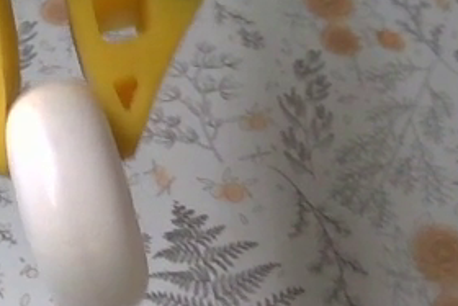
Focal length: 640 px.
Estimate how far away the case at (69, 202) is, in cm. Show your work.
Physical size: about 2.0 cm
Edges: (20, 218), (128, 185)
Size in pixels = sqrt((128 - 20)^2 + (218 - 185)^2) = 113 px
Distance from the camera = focal length * physical size / size in pixels = 640 * 2.0 / 113 = 11.3 cm
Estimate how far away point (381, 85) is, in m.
0.44
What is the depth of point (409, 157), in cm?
41.4
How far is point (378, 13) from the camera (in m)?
0.48
